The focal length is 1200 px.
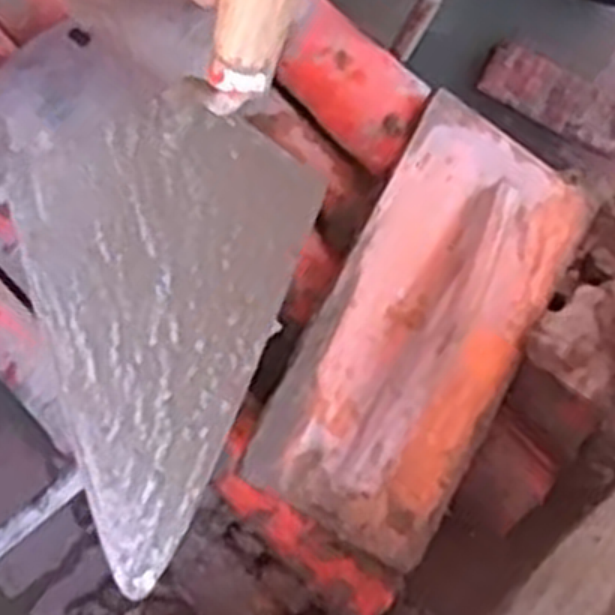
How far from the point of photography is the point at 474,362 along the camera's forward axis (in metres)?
0.925

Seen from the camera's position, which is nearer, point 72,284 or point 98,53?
point 72,284

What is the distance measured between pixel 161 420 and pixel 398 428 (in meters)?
0.330

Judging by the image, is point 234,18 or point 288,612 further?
point 288,612

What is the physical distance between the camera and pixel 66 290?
51.7cm

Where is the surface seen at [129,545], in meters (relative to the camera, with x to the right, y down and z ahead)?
(-0.083, 0.111, 0.567)

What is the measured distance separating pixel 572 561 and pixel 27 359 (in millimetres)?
412

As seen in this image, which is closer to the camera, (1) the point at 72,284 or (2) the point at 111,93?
(1) the point at 72,284

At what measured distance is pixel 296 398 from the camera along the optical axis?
877 mm

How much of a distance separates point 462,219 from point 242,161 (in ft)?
1.370

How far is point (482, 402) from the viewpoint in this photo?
0.919 m

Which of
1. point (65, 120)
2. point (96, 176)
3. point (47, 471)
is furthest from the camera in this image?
point (47, 471)

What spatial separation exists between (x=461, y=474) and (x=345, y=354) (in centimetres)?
12.5

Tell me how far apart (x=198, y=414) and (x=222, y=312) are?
0.165 ft

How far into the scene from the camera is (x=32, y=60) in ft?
2.863

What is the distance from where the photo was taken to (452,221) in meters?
0.925

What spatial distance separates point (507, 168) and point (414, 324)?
151 millimetres

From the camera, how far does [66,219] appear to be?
0.508m

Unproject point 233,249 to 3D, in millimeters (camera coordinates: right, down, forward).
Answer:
(-34, -26, 549)

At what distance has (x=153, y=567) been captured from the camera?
57.6cm

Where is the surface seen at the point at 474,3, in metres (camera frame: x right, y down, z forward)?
(0.158, -0.286, 1.127)

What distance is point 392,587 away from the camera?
885 millimetres

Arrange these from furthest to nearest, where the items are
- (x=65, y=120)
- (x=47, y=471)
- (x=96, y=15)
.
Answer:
(x=47, y=471) → (x=65, y=120) → (x=96, y=15)
